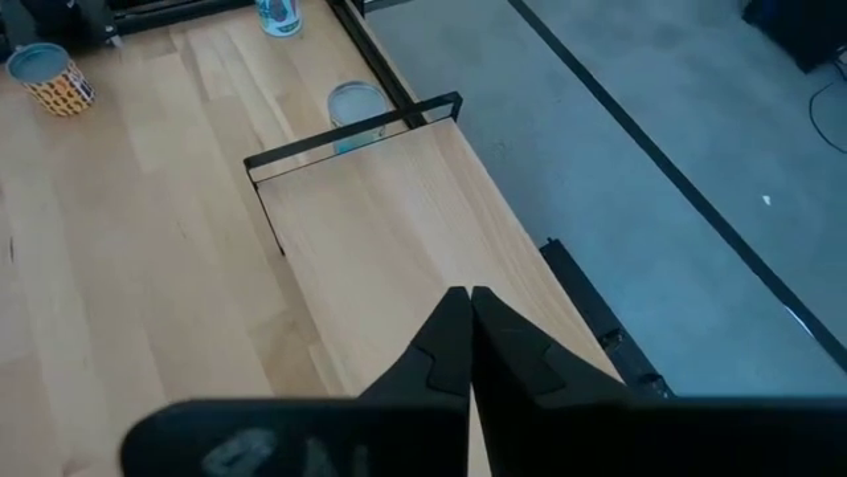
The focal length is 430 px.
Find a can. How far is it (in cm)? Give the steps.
Position in the image: (43, 68)
Edge pixels: (34, 96), (71, 59)
Size in pixels = √((71 - 34)² + (96 - 59)²) = 52 px
Real size ≈ 6.1 cm
Depth = focal length · real size / size in pixels = 430 · 6.1 / 52 = 50.4 cm
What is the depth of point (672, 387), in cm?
133.2
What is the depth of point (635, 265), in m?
1.50
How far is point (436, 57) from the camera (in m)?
1.85
